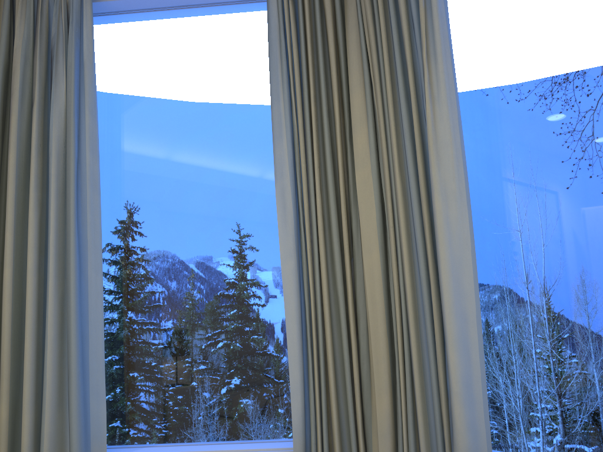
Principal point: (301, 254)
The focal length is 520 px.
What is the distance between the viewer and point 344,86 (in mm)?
1585

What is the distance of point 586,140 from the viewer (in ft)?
3.84

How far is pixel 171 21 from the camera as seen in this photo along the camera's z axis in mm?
1781

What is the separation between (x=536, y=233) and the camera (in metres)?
1.25

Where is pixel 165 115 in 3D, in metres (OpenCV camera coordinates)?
(-0.45, -0.46, 1.74)

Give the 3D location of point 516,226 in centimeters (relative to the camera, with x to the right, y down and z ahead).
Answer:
(53, -7, 129)

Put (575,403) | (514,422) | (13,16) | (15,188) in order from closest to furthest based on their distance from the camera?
1. (575,403)
2. (514,422)
3. (15,188)
4. (13,16)

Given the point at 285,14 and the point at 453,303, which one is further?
the point at 285,14

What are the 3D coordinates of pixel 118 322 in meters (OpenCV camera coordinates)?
(-0.58, 0.22, 1.66)

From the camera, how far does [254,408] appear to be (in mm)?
1596

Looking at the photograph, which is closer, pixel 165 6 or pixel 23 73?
pixel 23 73

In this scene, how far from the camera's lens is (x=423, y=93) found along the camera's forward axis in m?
1.38

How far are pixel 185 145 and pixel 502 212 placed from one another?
39.7 inches

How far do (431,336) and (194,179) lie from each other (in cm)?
90

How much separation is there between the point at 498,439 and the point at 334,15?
1.31m

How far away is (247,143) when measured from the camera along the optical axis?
1707mm

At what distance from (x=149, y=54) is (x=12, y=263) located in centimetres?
82

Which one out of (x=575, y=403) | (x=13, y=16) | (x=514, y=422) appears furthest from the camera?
(x=13, y=16)

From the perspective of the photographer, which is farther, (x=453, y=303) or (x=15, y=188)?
(x=15, y=188)

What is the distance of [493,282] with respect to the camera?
1328 mm

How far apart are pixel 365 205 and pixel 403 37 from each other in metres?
0.47

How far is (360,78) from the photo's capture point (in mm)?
1541

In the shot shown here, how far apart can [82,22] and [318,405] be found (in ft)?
4.60
